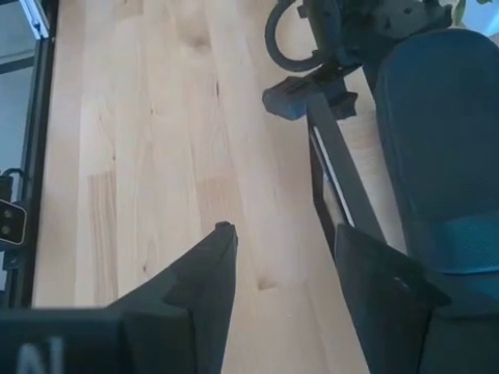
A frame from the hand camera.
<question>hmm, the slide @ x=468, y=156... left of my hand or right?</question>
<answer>Should be right.</answer>
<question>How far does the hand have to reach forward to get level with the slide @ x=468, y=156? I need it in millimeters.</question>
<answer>Estimated 73 millimeters.</answer>
